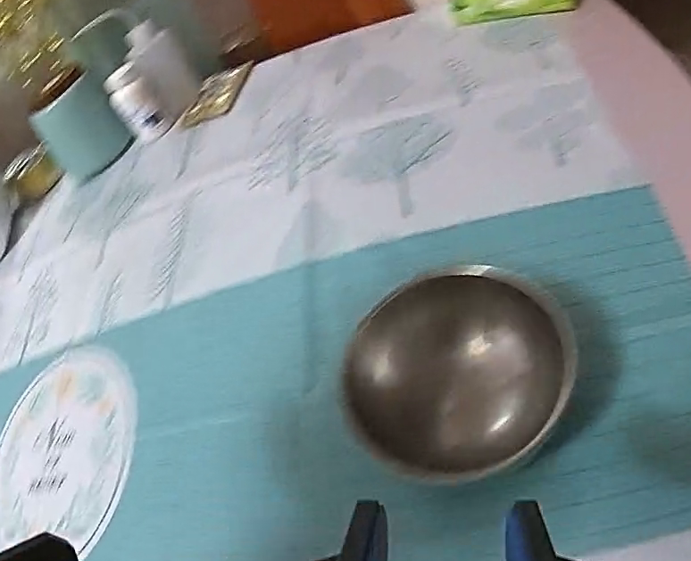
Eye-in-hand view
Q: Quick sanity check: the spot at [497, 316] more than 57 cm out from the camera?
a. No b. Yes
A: a
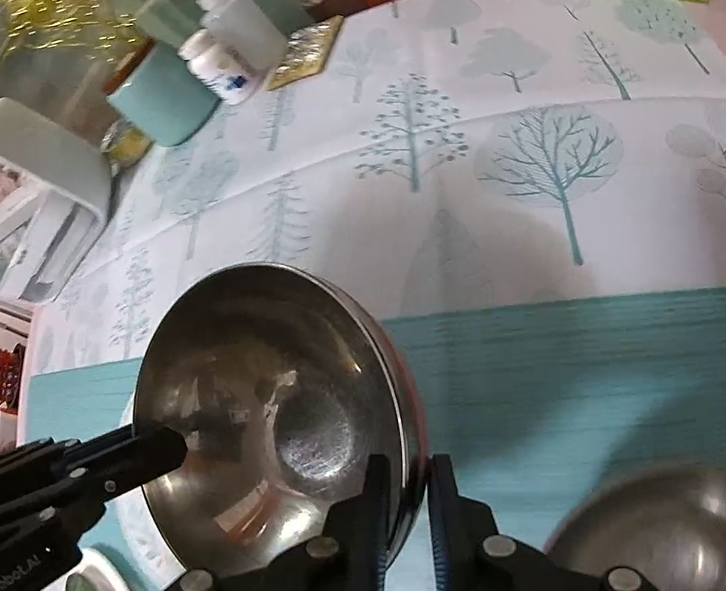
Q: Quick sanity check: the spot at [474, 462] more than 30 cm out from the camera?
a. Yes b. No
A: b
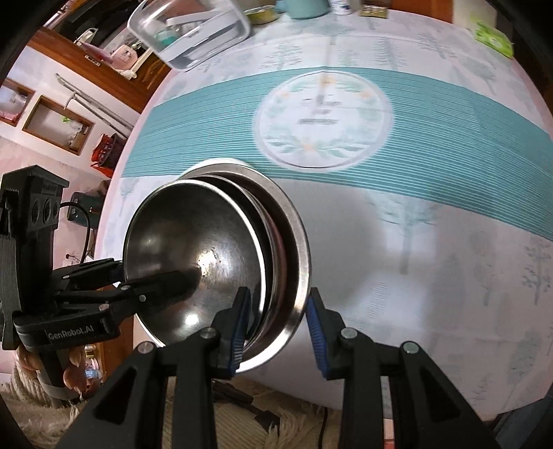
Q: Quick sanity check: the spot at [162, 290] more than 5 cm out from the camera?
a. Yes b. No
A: a
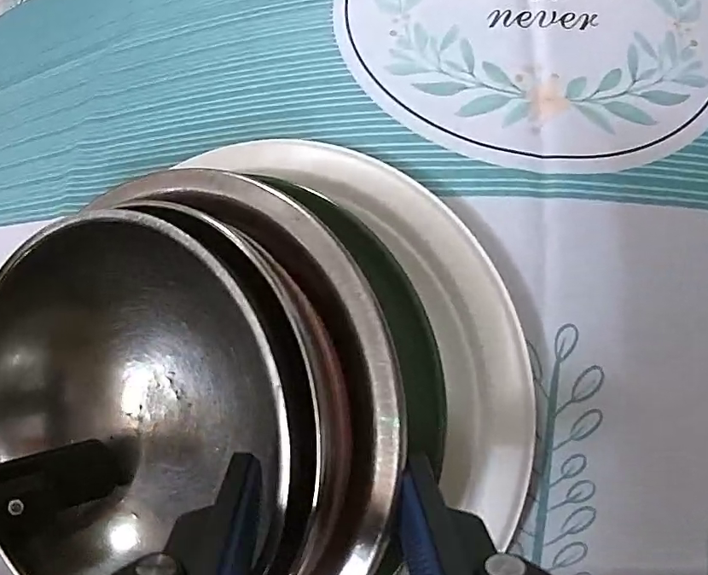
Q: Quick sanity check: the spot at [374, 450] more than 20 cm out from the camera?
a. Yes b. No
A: b
